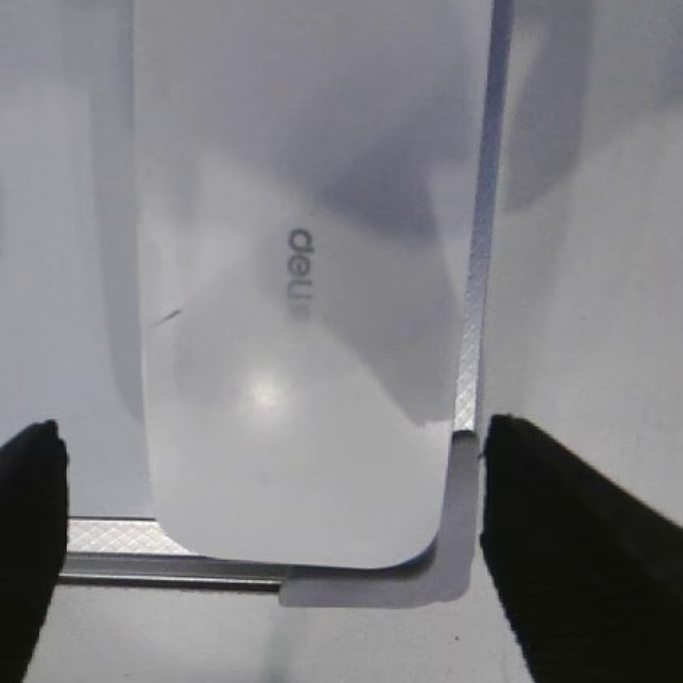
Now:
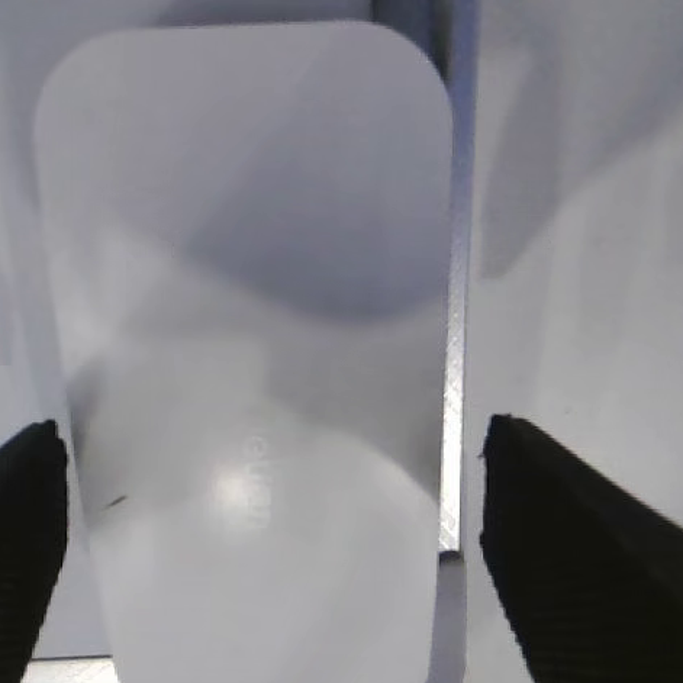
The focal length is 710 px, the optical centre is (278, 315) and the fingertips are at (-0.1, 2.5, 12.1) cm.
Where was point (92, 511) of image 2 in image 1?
[148, 324]
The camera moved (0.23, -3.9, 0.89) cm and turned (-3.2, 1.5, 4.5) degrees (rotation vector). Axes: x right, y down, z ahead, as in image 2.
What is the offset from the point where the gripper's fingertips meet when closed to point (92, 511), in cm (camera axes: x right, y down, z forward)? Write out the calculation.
Same point in image 1: (148, 324)
Lens distortion: small
With the camera's turn undone = (148, 324) rotated by (3.2, -1.5, -4.5) degrees = (128, 295)
Disparity in y = 295 − 511 = -216 px
Pixels from centre = 295 − 315 = -20 px
Depth = (focal length × move down − pixels from centre × move ahead) / disparity = (710 × (-3.9) − (-20) × 0.89) / (-216) = (-2769 − (-17.8)) / (-216) = -2751.2 / (-216) = 12.7 cm
Right of the camera = (x − centre x) × depth / focal length = (92 − 278) × 12.7 / 710 = -3.3 cm
Down from the camera = (y − centre y) × depth / focal length = (511 − 315) × 12.7 / 710 = 3.5 cm
Offset = (right, down, depth) − fingertips = (-3.3, 3.5, 12.7) − (-0.1, 2.5, 12.1) = (-3.2, 1.0, 0.6) cm
Between the fingers? maybe
